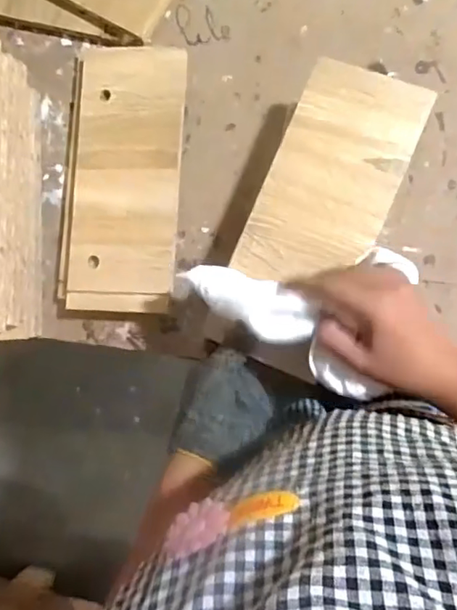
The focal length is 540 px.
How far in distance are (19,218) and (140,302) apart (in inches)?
6.54

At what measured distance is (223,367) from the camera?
0.49 meters

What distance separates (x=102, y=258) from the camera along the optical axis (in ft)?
1.95

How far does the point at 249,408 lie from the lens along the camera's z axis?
0.51 metres

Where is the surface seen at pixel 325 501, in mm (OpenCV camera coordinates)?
(50, 102, 285)

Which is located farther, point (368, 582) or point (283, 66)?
point (283, 66)

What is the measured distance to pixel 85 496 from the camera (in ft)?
5.02

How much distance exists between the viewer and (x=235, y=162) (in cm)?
61.4

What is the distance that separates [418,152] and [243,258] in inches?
9.27

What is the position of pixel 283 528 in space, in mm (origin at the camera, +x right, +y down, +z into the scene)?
(28, 114, 279)

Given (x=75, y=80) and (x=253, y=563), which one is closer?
(x=253, y=563)

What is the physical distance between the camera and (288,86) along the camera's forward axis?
605mm

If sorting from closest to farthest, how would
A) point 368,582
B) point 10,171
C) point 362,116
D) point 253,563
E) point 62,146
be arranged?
point 368,582 → point 253,563 → point 362,116 → point 10,171 → point 62,146

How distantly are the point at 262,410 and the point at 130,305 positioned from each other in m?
0.19

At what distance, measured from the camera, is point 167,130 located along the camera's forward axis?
0.60 metres

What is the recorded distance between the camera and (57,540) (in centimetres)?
153.3

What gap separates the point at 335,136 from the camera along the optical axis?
0.52 metres

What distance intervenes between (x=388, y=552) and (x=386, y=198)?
13.86 inches

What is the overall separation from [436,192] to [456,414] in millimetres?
271

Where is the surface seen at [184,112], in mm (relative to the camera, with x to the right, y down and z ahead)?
(-51, -224, 622)

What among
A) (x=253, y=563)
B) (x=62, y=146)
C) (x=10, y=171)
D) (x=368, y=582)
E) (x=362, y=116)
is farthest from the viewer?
(x=62, y=146)

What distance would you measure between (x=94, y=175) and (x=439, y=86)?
39.0 cm

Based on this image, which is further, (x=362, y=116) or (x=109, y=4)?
(x=109, y=4)
